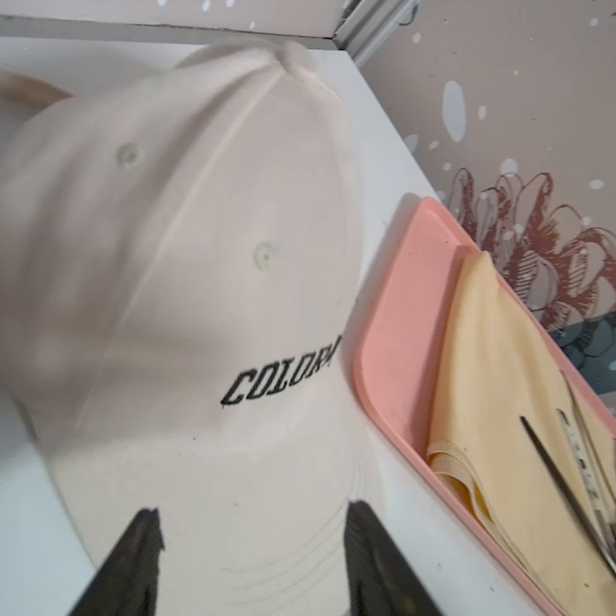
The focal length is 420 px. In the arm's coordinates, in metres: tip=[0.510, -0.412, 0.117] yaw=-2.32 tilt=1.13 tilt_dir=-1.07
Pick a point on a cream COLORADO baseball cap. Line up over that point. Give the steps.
Cream COLORADO baseball cap: pixel (172, 276)
Spot straight below the gripper: (112, 541)
Error right in the picture ≈ -0.021 m (as if seen from straight overhead; perspective puts the point's pixel right of the landing spot)
Error up in the picture ≈ 0.059 m
Picture right, in the arm's axes = (cos(yaw), sin(yaw)) = (cos(-2.32), sin(-2.32)) = (-0.681, -0.732)
Picture up, in the arm's axes = (-sin(yaw), cos(yaw)) = (0.732, -0.681)
Move = error right × picture right + error up × picture up = -0.021 × (-0.681, -0.732) + 0.059 × (0.732, -0.681) = (0.057, -0.025) m
Target = tip + move = (0.510, -0.412) + (0.057, -0.025) = (0.567, -0.437) m
Length of the move = √(0.057² + (-0.025)²) = 0.062 m
Lined up already (within 0.02 m)? 0.062 ≥ 0.02, so no
